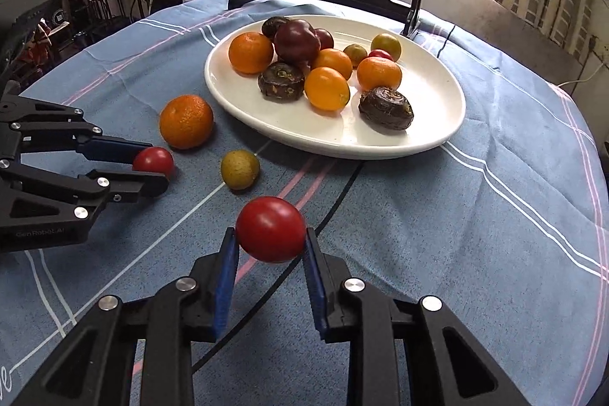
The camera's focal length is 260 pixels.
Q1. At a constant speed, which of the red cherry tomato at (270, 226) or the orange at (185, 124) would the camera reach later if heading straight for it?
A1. The orange.

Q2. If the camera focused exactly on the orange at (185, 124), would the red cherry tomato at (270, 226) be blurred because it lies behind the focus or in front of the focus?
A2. In front of the focus.

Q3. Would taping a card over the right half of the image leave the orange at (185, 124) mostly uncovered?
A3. Yes.

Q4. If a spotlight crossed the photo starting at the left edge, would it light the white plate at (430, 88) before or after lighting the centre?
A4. After.

